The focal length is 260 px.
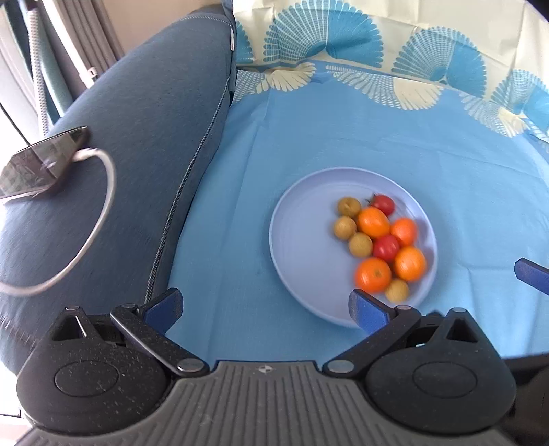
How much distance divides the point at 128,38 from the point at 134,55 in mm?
550

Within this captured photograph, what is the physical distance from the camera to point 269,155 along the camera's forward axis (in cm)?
36.1

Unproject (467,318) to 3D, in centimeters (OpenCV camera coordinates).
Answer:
(8.0, 3.5, 7.4)

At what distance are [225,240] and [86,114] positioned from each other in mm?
229

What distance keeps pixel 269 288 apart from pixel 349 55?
0.505 metres

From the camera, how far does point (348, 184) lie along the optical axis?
0.316 meters

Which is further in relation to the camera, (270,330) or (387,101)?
(387,101)

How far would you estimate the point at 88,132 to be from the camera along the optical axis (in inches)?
7.10

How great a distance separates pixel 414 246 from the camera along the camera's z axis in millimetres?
268

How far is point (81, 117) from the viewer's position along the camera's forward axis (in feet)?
0.694

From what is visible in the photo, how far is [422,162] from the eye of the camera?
0.346 meters

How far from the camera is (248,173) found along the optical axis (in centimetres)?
34.4

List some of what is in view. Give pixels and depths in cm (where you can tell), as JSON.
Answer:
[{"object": "dark blue cushion", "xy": [137, 137], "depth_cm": 23.3}, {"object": "phone", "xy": [37, 165]}]

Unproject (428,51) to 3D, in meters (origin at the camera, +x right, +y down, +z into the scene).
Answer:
(0.356, -0.396, 0.378)

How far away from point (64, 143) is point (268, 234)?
0.810 ft

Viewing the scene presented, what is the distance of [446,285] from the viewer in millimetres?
250

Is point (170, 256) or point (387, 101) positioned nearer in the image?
point (170, 256)

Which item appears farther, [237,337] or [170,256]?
[170,256]
